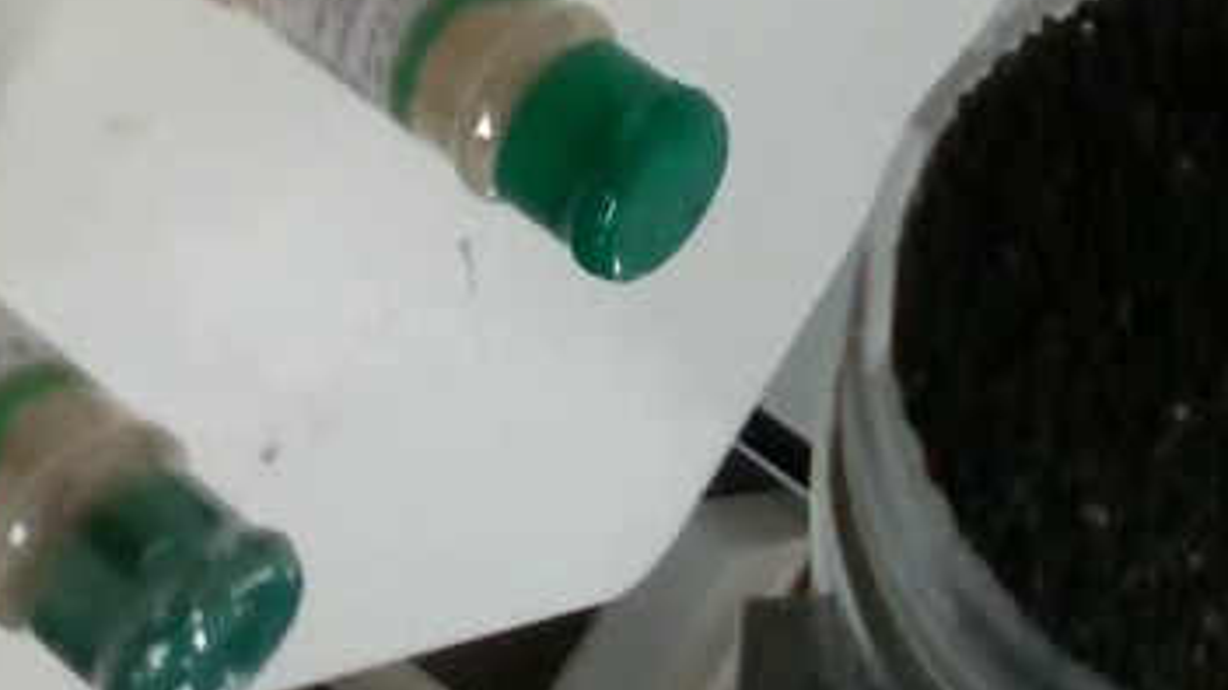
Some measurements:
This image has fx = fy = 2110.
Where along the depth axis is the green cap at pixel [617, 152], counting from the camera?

Approximately 0.343 m.

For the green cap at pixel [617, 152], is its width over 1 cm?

Yes.

